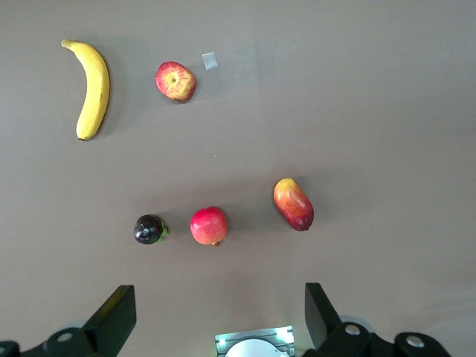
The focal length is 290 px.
A gripper closing on the apple @ [175, 81] needs an opening of about 7.3cm.
The picture puts the apple @ [175, 81] at a depth of 52.5cm.
A straight line from the banana @ [93, 89] to the small tape scrap @ [209, 61] would be 23.2cm long.
